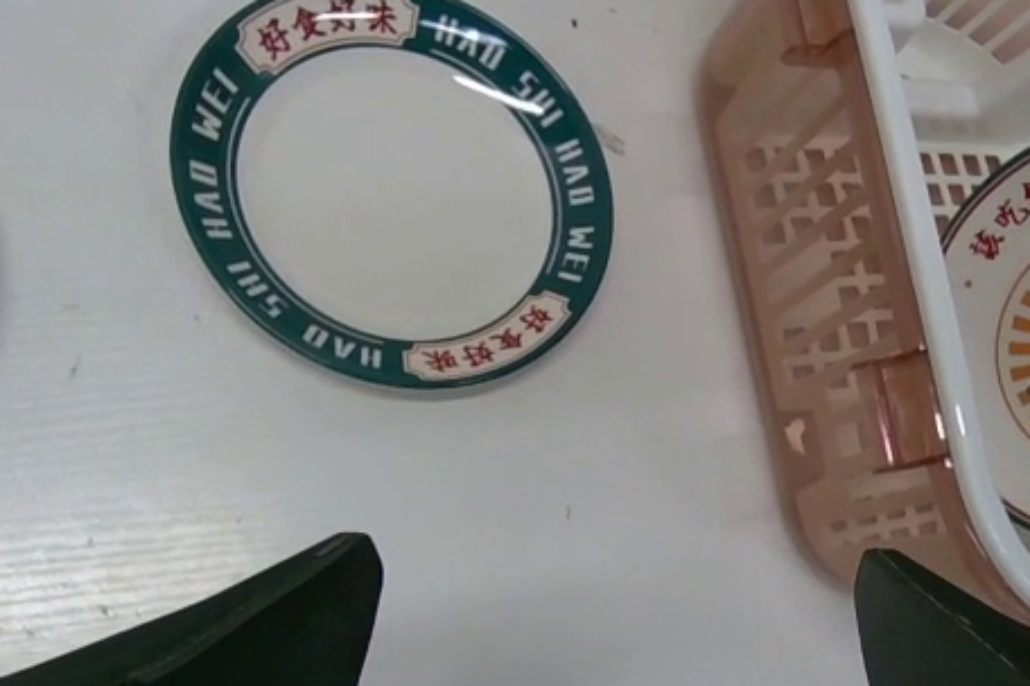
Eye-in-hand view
Toward which side of the frame must the dish rack @ (x=796, y=247) be moved to get to the lettered-rim plate @ (x=391, y=181)? Say left or right.
left

Is the lettered-rim plate @ (x=391, y=181) too wide to fit between gripper fingers opened all the way to 12 cm?
yes

